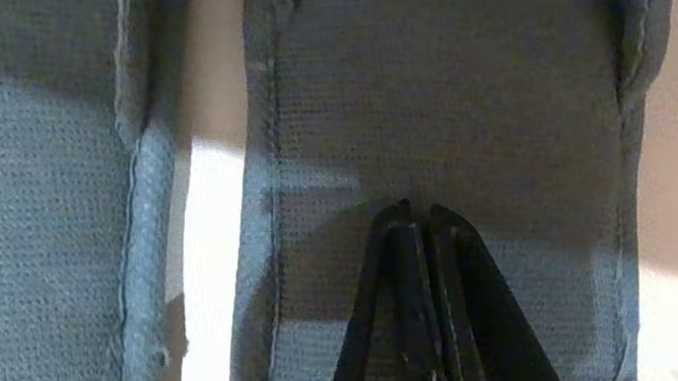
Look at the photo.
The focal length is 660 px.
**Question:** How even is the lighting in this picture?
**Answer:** It is uneven, with dark shadows across much of the scene and a very bright patch on the pale surface.

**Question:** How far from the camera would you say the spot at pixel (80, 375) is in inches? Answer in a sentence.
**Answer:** The depth is 4.7 in.

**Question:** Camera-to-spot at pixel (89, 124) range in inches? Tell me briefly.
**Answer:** Depth: 5.0 in.

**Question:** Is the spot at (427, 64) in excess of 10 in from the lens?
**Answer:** no

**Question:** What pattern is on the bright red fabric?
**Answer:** The fabric is grey, not red.

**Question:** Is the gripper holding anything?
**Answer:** No object can be seen held between the dark jaws, which are over the cloth and may be touching it.

